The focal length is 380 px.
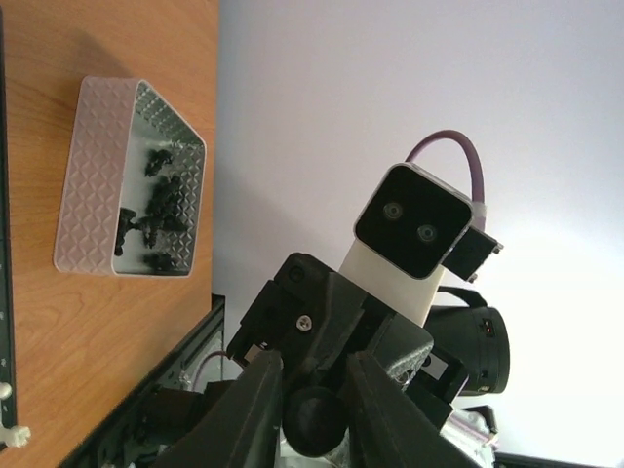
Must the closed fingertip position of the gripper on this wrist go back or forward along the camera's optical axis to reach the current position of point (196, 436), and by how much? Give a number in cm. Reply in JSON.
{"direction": "back", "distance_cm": 3.8}

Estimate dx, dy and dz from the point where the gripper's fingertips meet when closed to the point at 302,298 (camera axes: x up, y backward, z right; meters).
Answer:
(0.005, -0.083, -0.004)

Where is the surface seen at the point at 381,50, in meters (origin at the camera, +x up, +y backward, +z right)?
(0.328, -0.673, 0.129)

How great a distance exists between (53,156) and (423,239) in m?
0.29

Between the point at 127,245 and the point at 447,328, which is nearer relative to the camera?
the point at 447,328

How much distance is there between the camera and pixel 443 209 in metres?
0.17

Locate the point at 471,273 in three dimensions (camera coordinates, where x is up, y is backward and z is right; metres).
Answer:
(-0.018, -0.176, 0.075)

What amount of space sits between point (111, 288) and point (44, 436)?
0.14m

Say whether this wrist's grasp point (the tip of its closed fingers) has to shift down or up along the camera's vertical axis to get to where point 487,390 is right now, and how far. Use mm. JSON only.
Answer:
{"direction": "down", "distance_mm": 63}

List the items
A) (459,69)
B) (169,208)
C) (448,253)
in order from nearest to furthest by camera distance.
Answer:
(448,253) → (169,208) → (459,69)

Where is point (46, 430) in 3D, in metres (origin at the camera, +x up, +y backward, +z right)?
(-0.160, -0.310, -0.216)

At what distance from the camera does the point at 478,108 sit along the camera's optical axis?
2.207ft

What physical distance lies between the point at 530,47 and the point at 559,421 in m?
0.71

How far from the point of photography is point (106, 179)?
1.008 ft

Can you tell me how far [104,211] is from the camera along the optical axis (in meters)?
0.30

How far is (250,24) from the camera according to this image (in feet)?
2.24

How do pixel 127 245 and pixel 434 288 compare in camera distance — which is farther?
pixel 127 245

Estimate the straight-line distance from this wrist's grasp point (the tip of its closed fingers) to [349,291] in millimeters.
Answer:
67

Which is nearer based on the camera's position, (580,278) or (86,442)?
(86,442)

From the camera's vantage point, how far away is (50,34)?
282 millimetres

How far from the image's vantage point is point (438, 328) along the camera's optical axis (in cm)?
24.4

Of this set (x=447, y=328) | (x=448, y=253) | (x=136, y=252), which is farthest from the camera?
(x=136, y=252)

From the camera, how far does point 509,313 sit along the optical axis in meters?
0.72

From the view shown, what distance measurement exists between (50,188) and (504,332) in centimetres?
34.4

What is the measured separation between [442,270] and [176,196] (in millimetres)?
378

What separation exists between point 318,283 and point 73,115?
270mm

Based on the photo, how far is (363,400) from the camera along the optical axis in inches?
2.77
